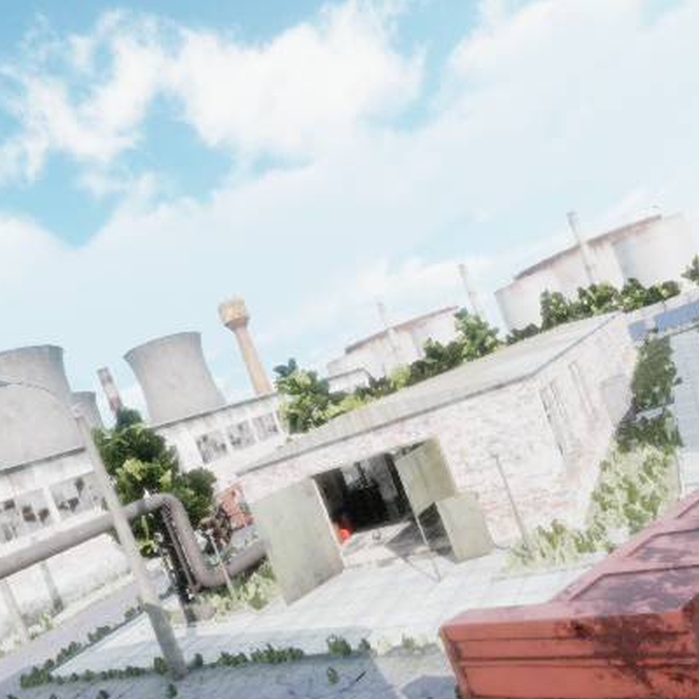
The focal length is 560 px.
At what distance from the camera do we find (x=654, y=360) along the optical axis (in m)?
47.2

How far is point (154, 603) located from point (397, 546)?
9.33 meters

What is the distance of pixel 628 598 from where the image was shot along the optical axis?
5.55m

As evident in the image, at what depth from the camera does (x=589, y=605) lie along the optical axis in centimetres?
569

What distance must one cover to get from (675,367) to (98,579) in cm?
4292

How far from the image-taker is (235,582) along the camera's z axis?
25391 mm

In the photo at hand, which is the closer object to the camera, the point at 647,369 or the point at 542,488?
the point at 542,488

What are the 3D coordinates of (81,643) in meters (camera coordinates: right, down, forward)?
(-12.00, 13.29, 23.63)

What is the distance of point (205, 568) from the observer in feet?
72.1

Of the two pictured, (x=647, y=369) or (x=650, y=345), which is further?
(x=650, y=345)

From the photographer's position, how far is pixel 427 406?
18.3m

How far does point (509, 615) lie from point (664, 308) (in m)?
86.3

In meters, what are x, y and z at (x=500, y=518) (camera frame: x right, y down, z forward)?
(4.96, 5.65, 17.71)

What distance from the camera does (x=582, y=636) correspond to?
219 inches

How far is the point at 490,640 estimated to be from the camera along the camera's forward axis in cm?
617

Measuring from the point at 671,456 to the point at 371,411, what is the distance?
1133 centimetres

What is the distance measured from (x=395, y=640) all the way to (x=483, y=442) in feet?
22.7

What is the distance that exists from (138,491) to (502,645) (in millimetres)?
20472

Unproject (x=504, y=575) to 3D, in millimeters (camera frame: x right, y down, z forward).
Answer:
(4294, 6367, 14777)

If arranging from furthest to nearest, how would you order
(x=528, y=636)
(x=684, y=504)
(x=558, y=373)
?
1. (x=558, y=373)
2. (x=684, y=504)
3. (x=528, y=636)

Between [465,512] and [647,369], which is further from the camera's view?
[647,369]

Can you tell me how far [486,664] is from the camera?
620 cm

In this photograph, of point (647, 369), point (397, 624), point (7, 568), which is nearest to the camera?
point (397, 624)
